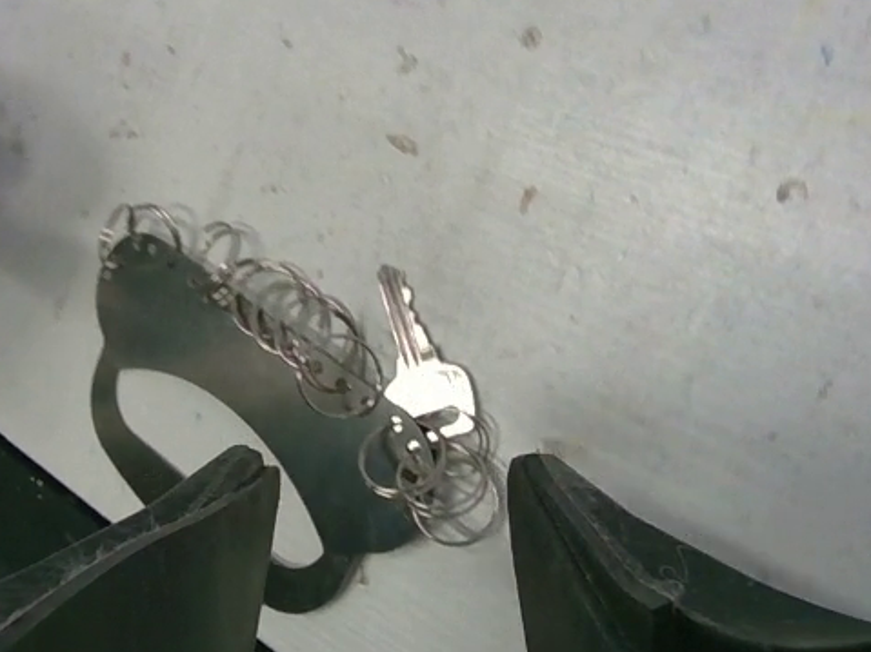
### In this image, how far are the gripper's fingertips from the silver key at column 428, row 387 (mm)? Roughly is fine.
72 mm away.

